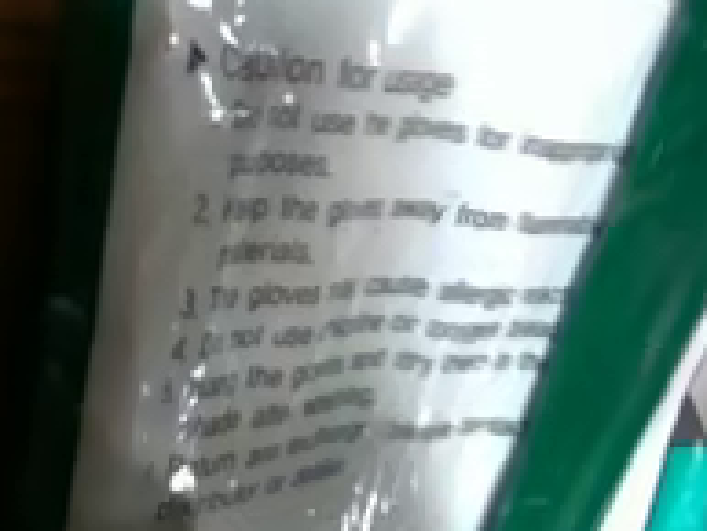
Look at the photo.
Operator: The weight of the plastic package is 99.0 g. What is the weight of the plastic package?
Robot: 99.0 g
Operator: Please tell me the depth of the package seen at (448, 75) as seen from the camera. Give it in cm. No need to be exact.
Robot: 10 centimetres
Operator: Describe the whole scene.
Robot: A shiny plastic package with green edges fills most of the view, printed with blurry dark text headed "Caution for usage" and a numbered list about gloves. The left side is dark, and a bit of teal shows at the lower right corner.
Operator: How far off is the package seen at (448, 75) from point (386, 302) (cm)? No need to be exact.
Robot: 2 centimetres
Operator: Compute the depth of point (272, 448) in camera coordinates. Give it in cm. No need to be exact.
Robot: 10 centimetres
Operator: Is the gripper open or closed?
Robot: The gripper can't be clearly seen in this photo, so it isn't possible to tell.
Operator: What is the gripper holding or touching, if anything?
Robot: Can't tell; no gripper is clearly visible
